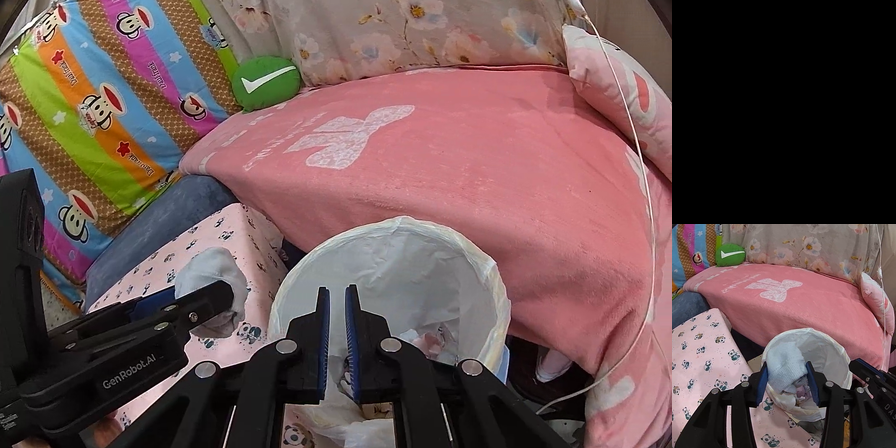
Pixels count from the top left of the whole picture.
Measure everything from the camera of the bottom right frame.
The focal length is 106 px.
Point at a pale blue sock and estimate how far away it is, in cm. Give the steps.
Pixel: (785, 368)
Opposite edges: (767, 370), (805, 366)
Span in pixels = sqrt((805 - 767)^2 + (370 - 366)^2) = 38 px
Actual span ≈ 3.7 cm
Depth = focal length * actual span / span in pixels = 106 * 3.7 / 38 = 10.3 cm
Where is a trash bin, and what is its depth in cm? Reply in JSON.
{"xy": [840, 350], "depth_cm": 29.2}
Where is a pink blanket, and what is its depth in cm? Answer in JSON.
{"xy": [794, 306], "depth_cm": 36.3}
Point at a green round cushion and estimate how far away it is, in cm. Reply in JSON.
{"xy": [730, 255], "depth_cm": 72.8}
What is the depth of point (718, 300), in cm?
43.4
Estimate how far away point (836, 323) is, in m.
0.34
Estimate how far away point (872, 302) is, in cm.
42.7
